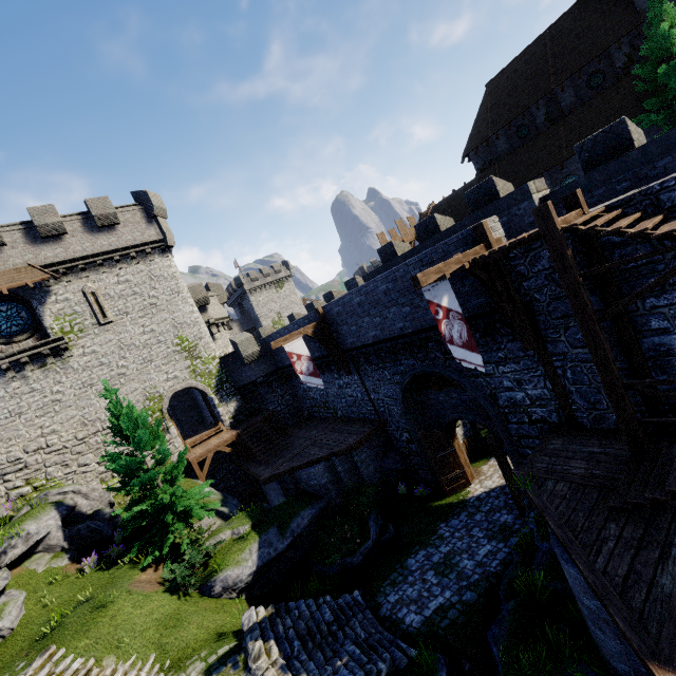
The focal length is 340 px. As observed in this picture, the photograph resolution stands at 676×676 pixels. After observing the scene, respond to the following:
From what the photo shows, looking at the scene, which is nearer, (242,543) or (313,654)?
(313,654)

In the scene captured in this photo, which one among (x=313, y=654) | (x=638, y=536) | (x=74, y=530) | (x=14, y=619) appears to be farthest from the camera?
(x=74, y=530)

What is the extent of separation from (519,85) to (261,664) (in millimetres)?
44049

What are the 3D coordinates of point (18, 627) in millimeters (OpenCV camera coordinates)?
(-10805, 9805, 11430)

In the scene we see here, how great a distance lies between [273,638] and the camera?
9.76m

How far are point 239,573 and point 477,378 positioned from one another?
38.5 ft

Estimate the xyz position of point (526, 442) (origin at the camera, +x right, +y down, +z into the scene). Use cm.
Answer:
(676, 373, 1212)

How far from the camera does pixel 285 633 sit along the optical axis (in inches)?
400

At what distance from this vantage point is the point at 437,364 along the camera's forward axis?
45.7 ft

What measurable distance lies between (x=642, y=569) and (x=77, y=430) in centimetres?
2521

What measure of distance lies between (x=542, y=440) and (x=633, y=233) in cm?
674

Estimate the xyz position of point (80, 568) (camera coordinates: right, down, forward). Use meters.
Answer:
(-10.59, 9.50, 13.91)

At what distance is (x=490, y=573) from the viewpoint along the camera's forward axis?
11367mm

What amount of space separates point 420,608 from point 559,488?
614 cm

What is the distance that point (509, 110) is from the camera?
3228 cm

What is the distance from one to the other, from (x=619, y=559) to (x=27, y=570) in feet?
64.4

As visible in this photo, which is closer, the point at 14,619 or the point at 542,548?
the point at 542,548

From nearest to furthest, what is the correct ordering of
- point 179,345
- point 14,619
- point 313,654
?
1. point 313,654
2. point 14,619
3. point 179,345

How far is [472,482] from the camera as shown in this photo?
54.7 feet

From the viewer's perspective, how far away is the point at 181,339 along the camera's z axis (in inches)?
942

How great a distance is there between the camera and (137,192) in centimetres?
2367

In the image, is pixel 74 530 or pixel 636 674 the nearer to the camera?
pixel 636 674

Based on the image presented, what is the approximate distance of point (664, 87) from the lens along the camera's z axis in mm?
22625
